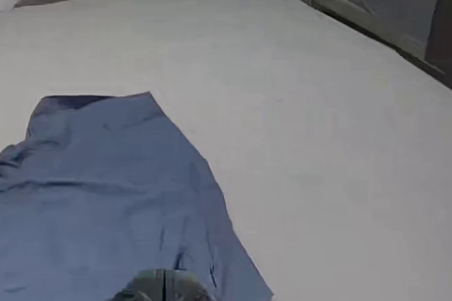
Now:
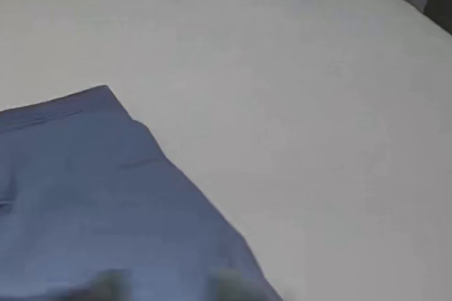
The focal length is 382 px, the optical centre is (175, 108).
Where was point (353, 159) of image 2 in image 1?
[318, 176]
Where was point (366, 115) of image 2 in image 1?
[334, 142]
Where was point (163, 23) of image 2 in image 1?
[169, 71]
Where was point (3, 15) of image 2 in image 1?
[30, 62]
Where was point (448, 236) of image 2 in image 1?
[397, 234]
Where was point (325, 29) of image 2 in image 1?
[309, 74]
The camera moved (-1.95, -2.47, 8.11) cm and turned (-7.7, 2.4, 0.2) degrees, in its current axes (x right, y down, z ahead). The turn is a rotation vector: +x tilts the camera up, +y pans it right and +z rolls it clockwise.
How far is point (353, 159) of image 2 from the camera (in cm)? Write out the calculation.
In image 1: (318, 176)
Lens distortion: too large to triangulate
Estimated depth ≈ 29.3 cm
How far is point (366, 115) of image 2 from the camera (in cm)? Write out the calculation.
In image 1: (334, 142)
Lens distortion: too large to triangulate
Estimated depth ≈ 34.0 cm
